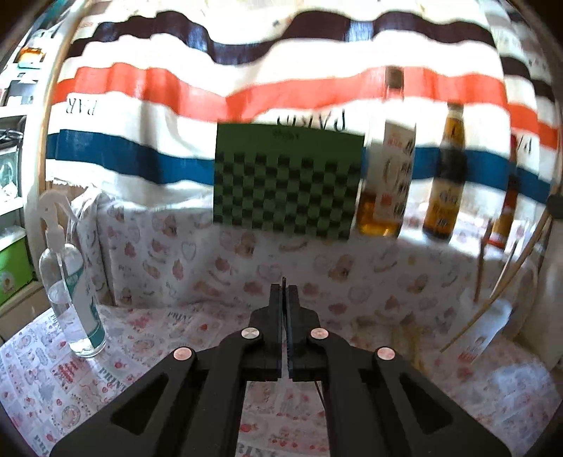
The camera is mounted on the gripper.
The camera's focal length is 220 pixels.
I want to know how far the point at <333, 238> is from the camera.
Approx. 10.1 in.

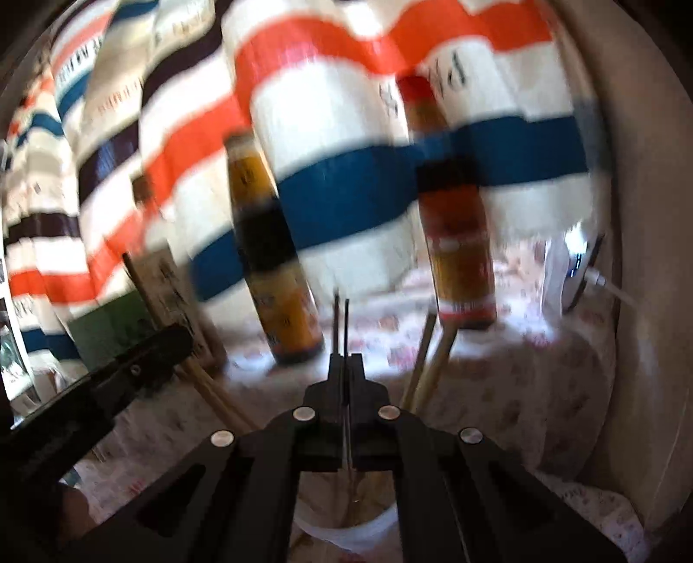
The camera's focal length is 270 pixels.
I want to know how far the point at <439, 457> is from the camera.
Approx. 2.5 in.

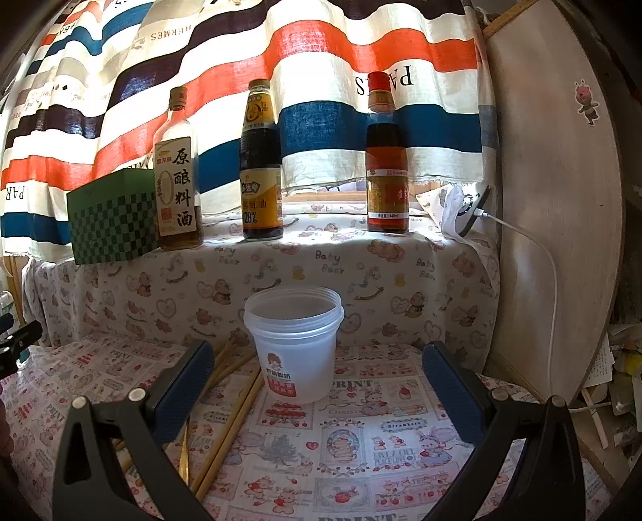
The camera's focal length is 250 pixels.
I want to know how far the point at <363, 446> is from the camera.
Approx. 6.7 in.

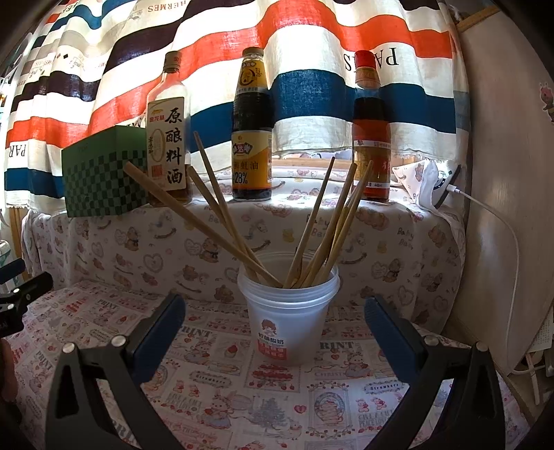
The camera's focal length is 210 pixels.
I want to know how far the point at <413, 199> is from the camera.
Approx. 12.5 in.

